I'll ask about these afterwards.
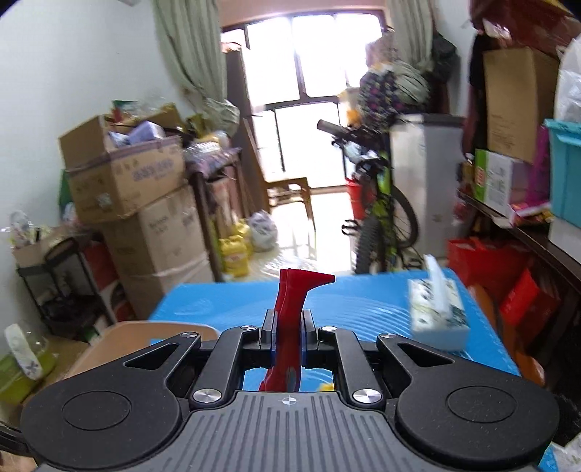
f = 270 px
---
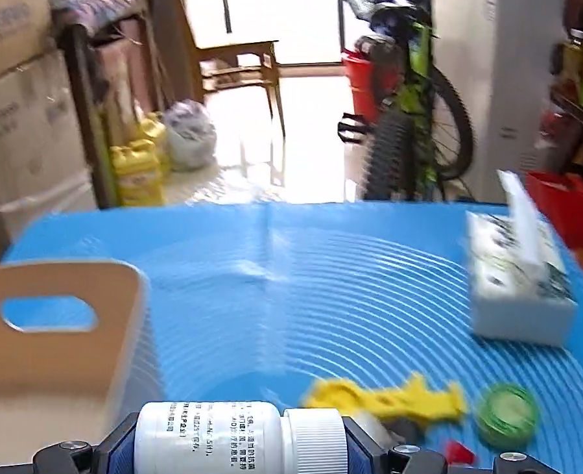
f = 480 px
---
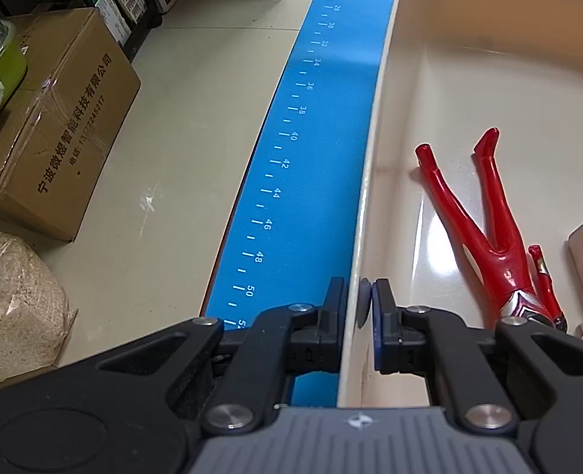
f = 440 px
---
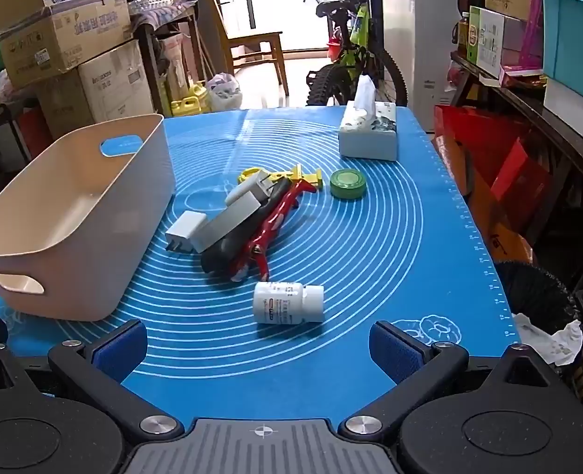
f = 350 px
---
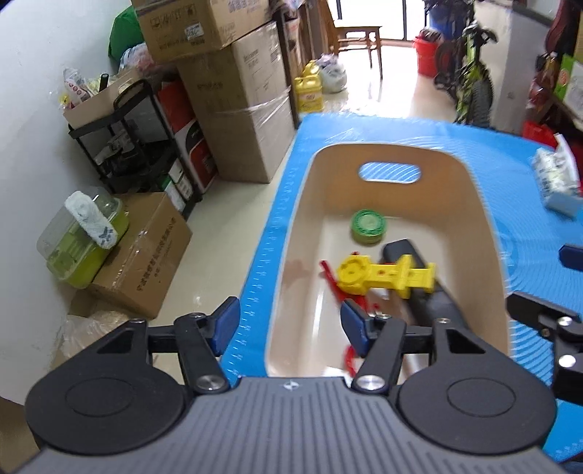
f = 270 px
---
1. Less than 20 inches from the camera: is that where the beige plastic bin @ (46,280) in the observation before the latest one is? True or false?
true
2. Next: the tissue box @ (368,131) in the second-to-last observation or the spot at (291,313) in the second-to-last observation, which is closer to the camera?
the spot at (291,313) in the second-to-last observation
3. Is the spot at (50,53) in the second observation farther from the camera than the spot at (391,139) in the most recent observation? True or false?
true
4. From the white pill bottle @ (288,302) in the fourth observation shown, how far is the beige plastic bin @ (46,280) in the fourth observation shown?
roughly 9 inches
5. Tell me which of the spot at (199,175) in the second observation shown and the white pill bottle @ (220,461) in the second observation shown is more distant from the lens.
the spot at (199,175) in the second observation shown
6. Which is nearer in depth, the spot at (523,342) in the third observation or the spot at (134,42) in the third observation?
the spot at (523,342) in the third observation
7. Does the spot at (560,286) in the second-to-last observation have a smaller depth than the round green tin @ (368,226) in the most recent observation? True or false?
false
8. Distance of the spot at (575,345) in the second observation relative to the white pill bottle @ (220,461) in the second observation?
roughly 16 inches
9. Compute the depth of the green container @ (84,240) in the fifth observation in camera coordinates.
roughly 26 inches
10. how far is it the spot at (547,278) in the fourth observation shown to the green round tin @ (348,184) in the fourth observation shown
roughly 18 inches
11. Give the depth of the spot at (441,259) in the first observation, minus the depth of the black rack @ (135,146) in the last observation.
26 inches
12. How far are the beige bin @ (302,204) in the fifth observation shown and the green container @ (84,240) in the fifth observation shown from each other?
roughly 30 inches
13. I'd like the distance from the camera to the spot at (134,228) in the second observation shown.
roughly 23 inches
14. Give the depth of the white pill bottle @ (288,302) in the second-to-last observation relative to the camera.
roughly 12 inches
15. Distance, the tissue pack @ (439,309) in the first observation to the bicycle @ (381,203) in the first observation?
roughly 29 inches
